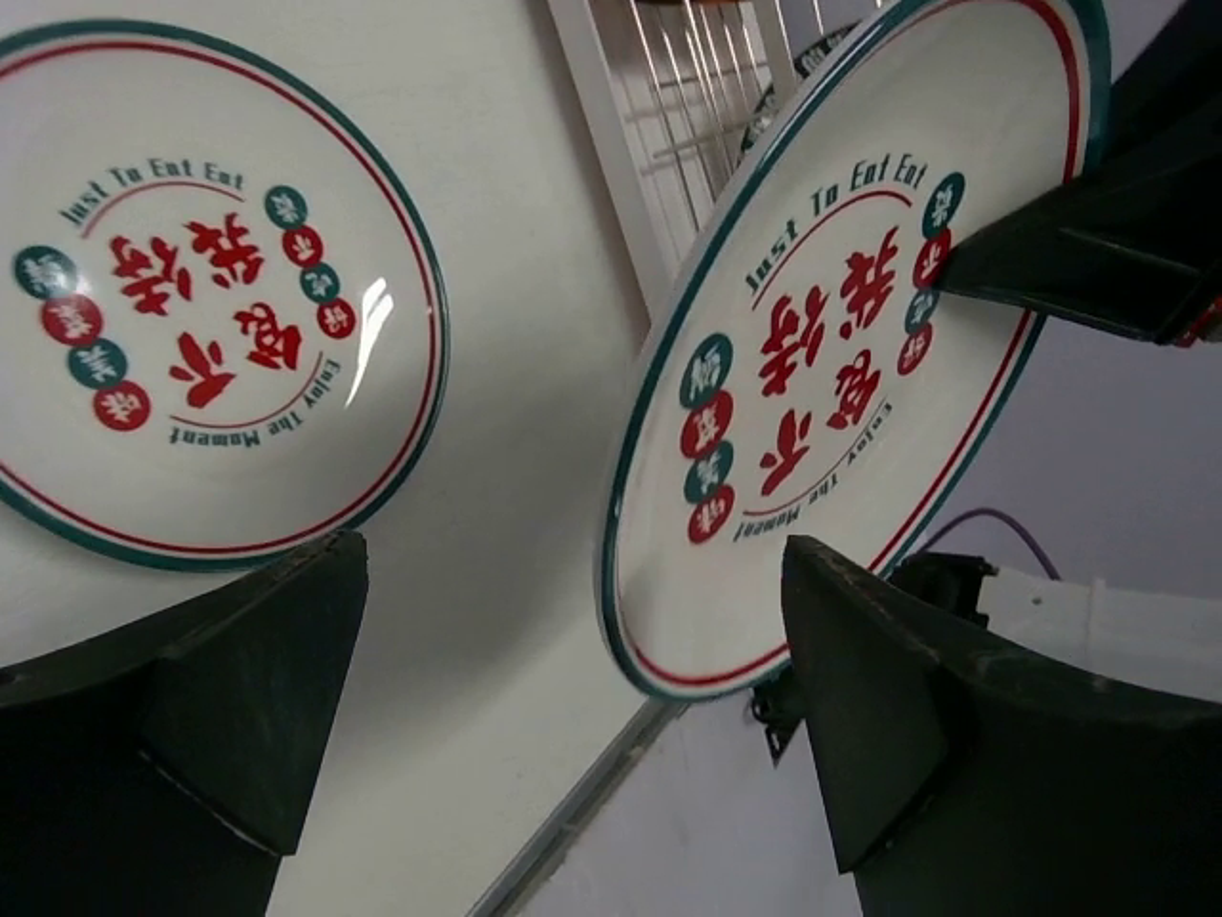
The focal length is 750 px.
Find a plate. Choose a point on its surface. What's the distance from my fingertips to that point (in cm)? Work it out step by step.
Where the fingertips would meet: at (569, 550), depth ≈ 14.9 cm
Plate: at (226, 339), depth ≈ 28.4 cm
Ahead = object depth − fingertip depth = 28.4 − 14.9 = 13.5 cm
Right of the fingertips ≈ -13.6 cm
Down from the fingertips ≈ -6.5 cm
Total distance = √(ahead² + right² + down²) = √(13.5² + (-13.6)² + (-6.5)²) = 20.2 cm
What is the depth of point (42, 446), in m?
0.25
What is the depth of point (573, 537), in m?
0.44
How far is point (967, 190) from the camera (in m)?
0.20
